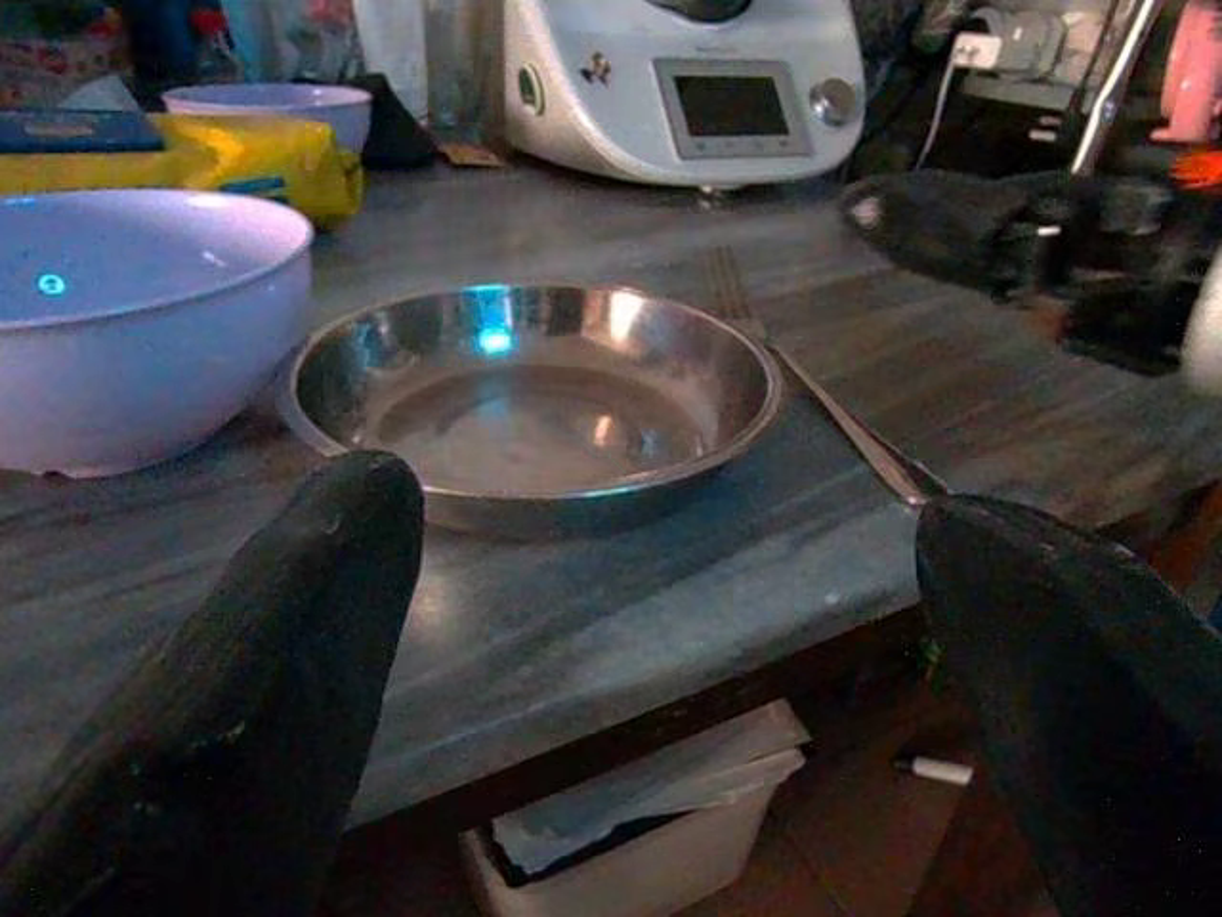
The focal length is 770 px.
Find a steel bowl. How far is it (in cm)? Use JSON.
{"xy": [548, 409], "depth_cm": 28.0}
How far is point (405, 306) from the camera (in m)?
0.28
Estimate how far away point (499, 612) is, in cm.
19.8
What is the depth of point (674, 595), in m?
0.21
